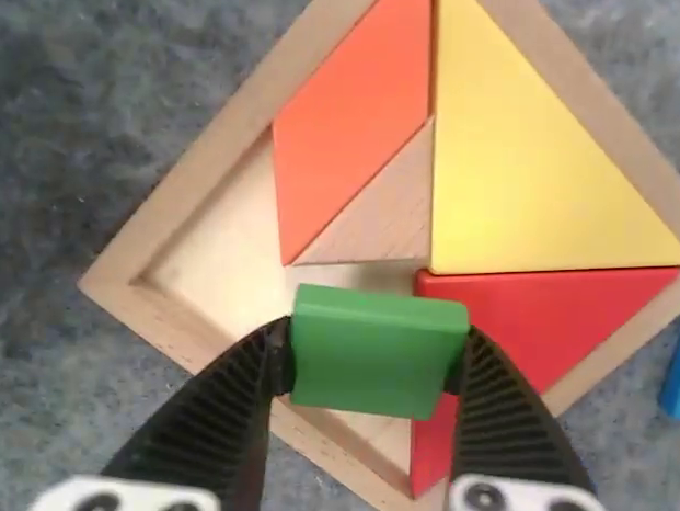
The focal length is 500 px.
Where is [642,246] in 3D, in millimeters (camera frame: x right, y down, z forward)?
(74, -2, 123)

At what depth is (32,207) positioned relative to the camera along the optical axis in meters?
0.121

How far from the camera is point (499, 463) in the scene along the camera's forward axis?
0.266 ft

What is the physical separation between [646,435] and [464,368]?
0.094 metres

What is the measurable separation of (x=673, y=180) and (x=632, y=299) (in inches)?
1.21

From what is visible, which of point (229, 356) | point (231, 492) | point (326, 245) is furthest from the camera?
point (326, 245)

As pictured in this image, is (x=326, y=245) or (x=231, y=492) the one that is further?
(x=326, y=245)

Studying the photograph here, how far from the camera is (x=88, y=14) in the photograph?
11.0cm

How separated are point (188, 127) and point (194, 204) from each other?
1.9cm

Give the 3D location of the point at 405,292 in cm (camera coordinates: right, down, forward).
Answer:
(1.7, 1.0, 13.0)

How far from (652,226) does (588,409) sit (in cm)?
6.1

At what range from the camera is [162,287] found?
124 mm

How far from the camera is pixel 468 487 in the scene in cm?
7.4

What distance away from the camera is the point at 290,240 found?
0.395 feet

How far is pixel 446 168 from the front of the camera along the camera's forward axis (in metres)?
0.116

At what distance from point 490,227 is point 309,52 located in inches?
2.30

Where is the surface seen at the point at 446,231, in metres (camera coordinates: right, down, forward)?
(0.026, -0.006, 0.120)

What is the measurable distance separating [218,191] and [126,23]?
4.2 centimetres

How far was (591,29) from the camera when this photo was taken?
0.118 metres

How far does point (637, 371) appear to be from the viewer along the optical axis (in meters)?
0.147

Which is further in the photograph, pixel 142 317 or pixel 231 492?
pixel 142 317

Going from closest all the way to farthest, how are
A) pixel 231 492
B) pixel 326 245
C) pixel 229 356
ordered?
pixel 231 492
pixel 229 356
pixel 326 245

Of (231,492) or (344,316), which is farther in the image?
(344,316)
